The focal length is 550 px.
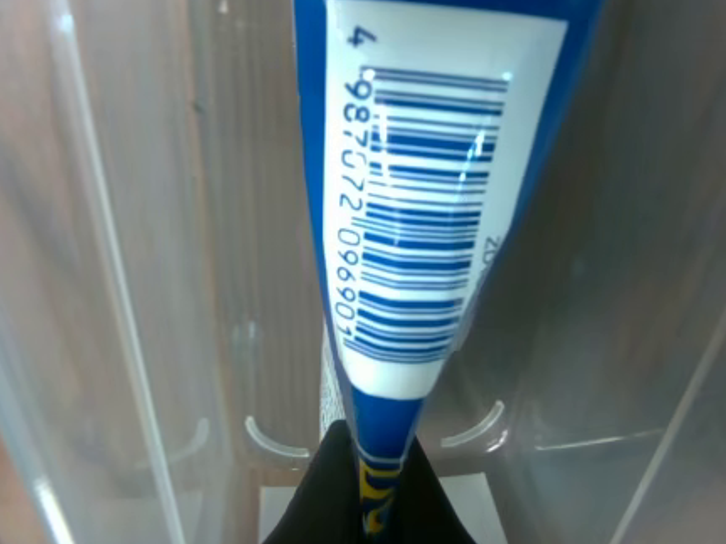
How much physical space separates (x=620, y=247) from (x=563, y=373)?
5.8cm

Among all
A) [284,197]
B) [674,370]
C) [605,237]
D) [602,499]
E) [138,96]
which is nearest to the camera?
[138,96]

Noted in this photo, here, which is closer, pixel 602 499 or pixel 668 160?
pixel 668 160

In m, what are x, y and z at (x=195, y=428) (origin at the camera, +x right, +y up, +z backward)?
(-0.064, -0.060, -0.209)

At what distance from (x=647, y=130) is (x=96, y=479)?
0.237 meters

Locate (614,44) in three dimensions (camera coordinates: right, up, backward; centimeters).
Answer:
(6.9, 6.2, -14.6)

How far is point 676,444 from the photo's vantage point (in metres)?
0.251

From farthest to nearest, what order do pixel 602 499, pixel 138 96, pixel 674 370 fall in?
pixel 602 499, pixel 674 370, pixel 138 96

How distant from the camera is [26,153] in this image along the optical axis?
145mm

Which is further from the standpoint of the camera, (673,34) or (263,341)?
(263,341)

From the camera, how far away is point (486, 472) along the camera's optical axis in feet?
0.804

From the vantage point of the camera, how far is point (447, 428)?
8.88 inches

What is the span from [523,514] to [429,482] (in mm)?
231

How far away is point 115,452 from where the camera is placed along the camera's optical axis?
212 millimetres

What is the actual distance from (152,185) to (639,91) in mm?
142

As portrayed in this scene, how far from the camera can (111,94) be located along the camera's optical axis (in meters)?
0.139

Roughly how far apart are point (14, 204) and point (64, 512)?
0.144 meters

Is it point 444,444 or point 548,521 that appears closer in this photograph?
point 444,444

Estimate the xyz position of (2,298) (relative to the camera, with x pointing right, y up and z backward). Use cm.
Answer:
(-11.2, -0.8, -16.9)

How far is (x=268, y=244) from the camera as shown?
0.552 ft

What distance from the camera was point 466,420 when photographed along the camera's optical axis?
224 millimetres

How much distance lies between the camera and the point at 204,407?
203mm

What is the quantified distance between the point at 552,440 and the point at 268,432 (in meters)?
0.123
